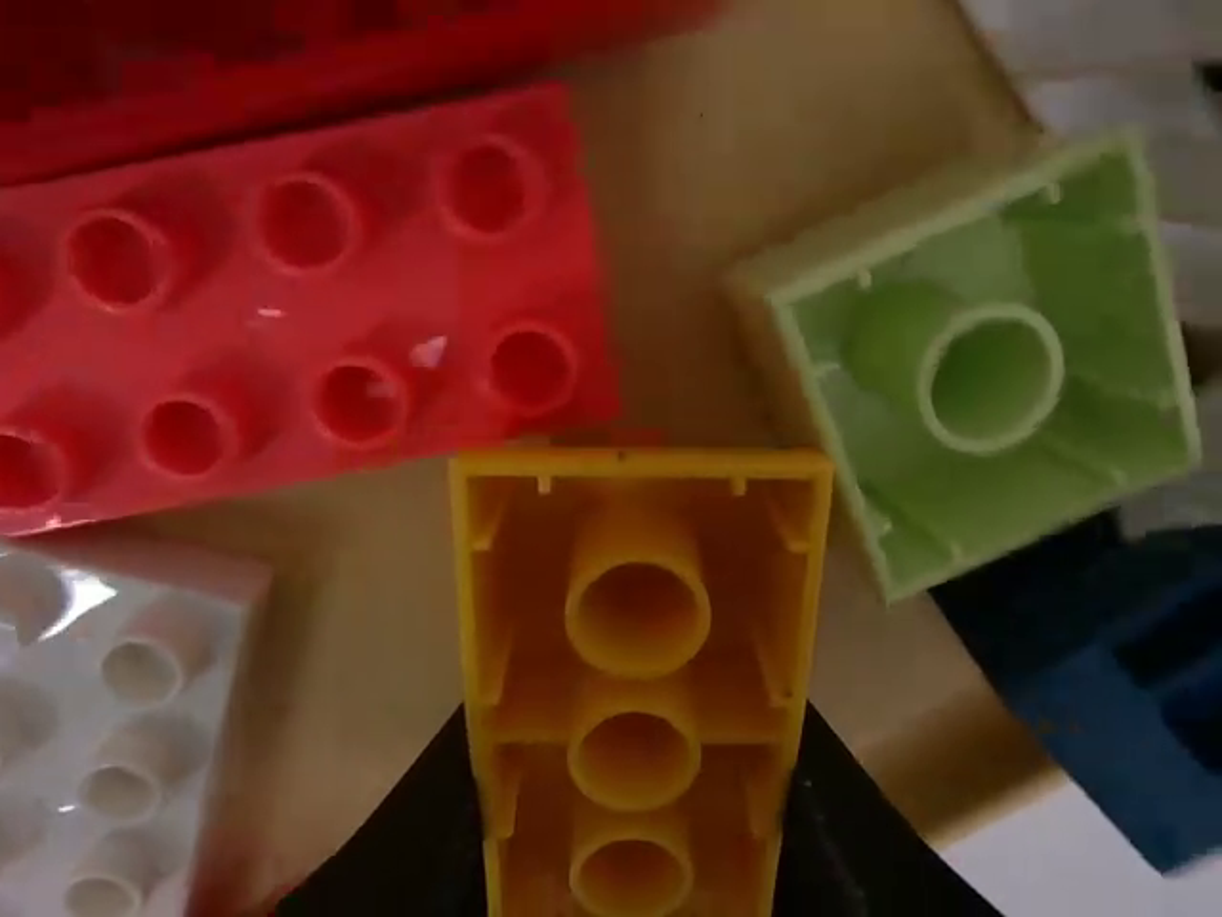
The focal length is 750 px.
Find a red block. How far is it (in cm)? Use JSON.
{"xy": [235, 319], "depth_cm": 6.9}
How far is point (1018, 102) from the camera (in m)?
0.079
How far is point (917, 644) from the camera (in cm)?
10.0
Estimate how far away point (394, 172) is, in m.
0.066
